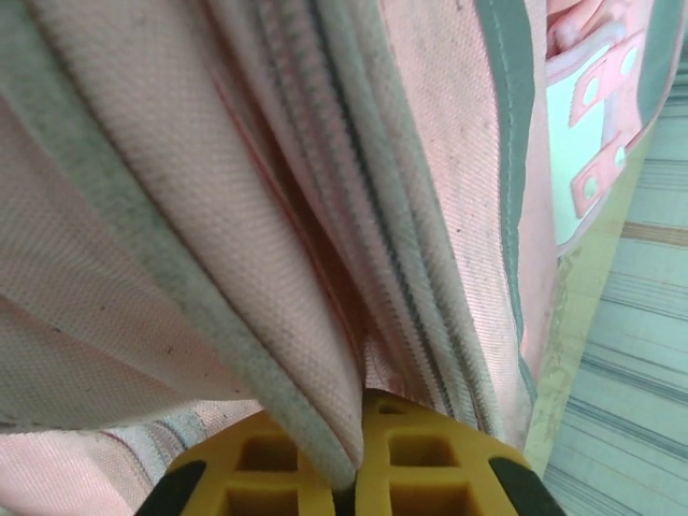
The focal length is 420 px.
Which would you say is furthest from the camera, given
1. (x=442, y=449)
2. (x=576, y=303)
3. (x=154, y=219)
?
(x=576, y=303)

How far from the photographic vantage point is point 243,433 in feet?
0.23

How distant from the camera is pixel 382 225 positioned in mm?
60

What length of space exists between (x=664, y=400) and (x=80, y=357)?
0.75 meters

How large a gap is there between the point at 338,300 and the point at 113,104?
0.141 feet

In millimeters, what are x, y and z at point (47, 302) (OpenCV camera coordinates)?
(-45, 7, 63)

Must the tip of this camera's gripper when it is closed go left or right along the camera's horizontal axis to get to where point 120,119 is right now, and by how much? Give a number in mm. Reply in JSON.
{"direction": "left", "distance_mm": 23}

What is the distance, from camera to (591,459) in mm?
640

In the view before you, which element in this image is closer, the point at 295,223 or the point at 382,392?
the point at 295,223

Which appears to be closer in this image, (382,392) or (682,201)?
(382,392)

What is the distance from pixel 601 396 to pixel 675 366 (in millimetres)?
109

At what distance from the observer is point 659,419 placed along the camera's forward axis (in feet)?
1.95

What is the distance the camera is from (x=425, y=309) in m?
0.07

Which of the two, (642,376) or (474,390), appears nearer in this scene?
(474,390)

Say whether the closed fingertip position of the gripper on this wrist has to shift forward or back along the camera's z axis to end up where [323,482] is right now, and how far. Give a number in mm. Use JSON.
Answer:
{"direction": "back", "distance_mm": 36}

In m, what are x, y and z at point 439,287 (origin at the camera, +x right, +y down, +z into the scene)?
(0.016, 0.005, 0.067)

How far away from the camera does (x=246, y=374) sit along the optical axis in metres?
0.05

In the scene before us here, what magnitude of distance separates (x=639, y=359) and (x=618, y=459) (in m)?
0.15

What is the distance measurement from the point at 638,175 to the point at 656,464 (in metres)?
0.43

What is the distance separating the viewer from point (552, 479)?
26.41 inches

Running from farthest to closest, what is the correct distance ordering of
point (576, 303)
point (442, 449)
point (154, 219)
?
point (576, 303) > point (442, 449) > point (154, 219)

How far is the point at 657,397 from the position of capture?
1.968ft

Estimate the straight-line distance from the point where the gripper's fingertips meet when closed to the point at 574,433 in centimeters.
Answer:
72.5

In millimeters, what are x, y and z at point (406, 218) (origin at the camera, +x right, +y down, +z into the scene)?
(10, -5, 60)

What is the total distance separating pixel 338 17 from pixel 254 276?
3.1 cm

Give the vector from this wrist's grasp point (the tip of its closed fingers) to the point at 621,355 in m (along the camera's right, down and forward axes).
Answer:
(0.434, 0.120, 0.544)

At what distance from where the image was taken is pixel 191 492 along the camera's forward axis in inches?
2.23
